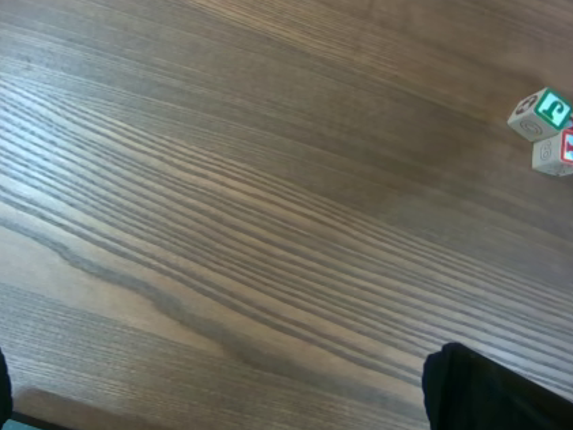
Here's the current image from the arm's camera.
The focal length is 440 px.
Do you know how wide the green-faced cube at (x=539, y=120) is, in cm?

4.0 centimeters

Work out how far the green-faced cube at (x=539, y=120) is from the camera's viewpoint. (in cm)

37.0 centimeters

